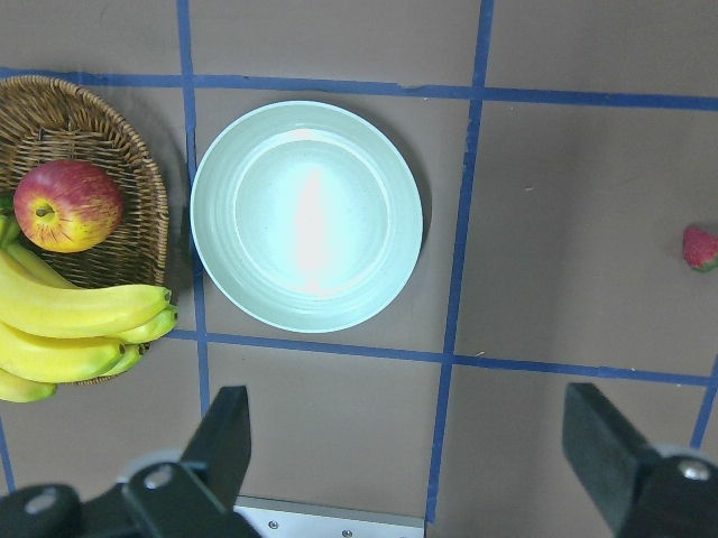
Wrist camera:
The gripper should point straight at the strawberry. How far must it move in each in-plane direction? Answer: Right: 24.6 cm / up: 0.4 cm
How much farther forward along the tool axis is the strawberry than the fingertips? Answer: About 26.8 cm
